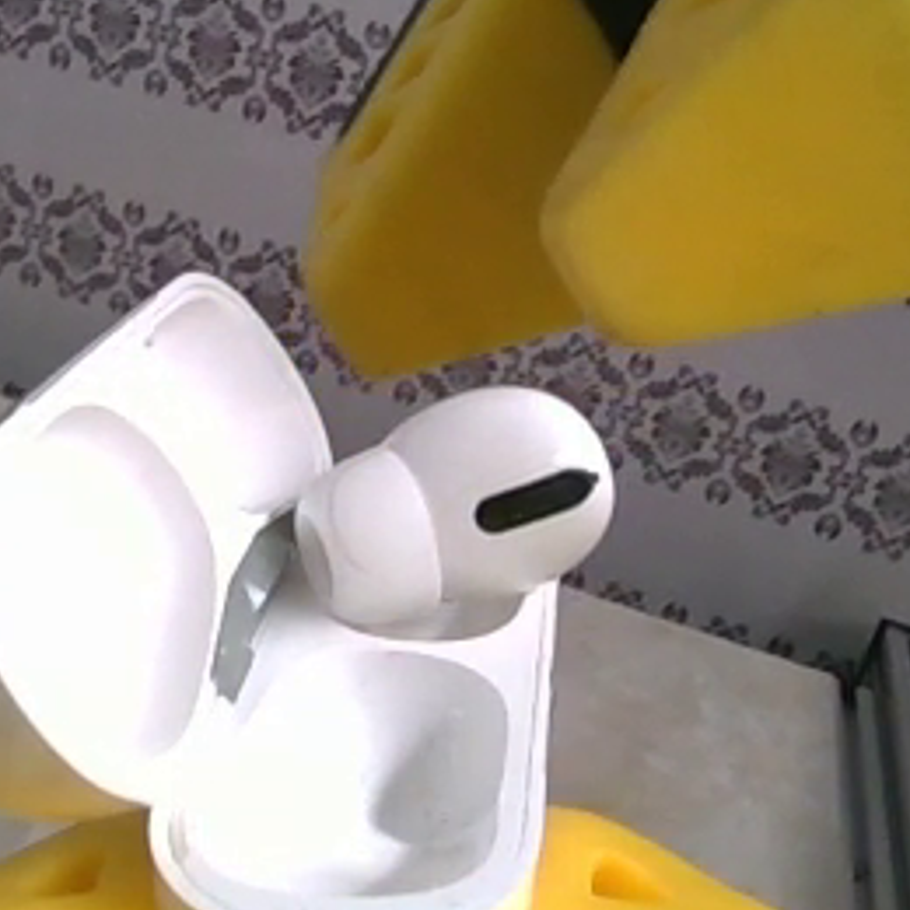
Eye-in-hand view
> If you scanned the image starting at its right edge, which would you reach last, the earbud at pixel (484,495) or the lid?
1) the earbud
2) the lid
2) the lid
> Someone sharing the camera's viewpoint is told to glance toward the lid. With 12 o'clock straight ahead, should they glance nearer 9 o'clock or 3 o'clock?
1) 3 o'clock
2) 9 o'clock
2) 9 o'clock
